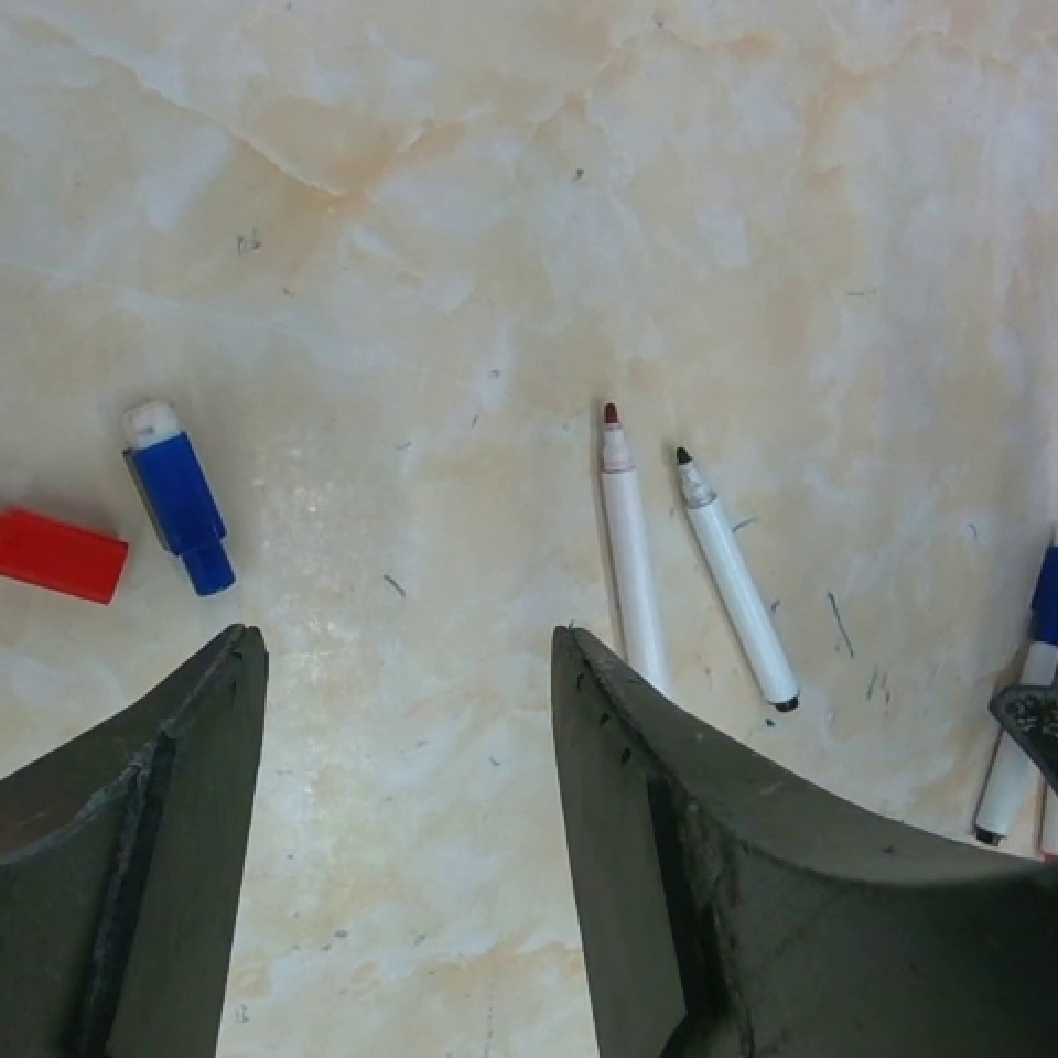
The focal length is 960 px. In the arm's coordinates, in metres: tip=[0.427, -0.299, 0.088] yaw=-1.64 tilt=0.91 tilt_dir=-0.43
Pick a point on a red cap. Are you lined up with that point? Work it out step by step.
Red cap: at (36, 549)
Spot straight below the gripper: (277, 604)
Error right in the picture ≈ -0.051 m
Error up in the picture ≈ 0.014 m
Picture right, in the arm's axes = (cos(yaw), sin(yaw)) = (cos(-1.64), sin(-1.64)) = (-0.069, -0.998)
Picture up, in the arm's axes = (-sin(yaw), cos(yaw)) = (0.998, -0.069)
Move = error right · picture right + error up · picture up = -0.051 · (-0.069, -0.998) + 0.014 · (0.998, -0.069) = (0.017, 0.050) m
New position = tip + move = (0.427, -0.299) + (0.017, 0.050) = (0.444, -0.249) m
Length of the move = √(0.017² + 0.050²) = 0.053 m
Lined up (within 0.02 m)? 0.053 ≥ 0.02, so no
